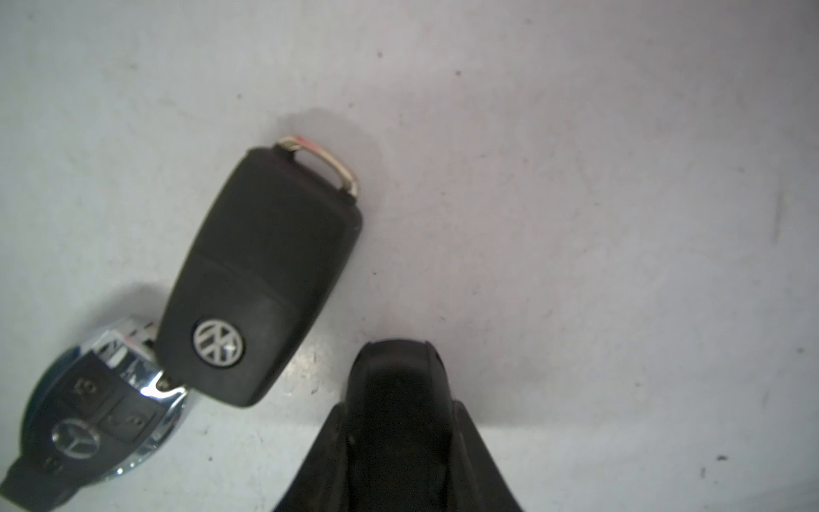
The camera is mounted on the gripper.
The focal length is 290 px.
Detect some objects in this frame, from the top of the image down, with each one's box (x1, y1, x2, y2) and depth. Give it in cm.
1. black Volkswagen car key: [156, 136, 362, 407], 6.8 cm
2. black silver Mercedes key: [0, 317, 188, 512], 7.9 cm

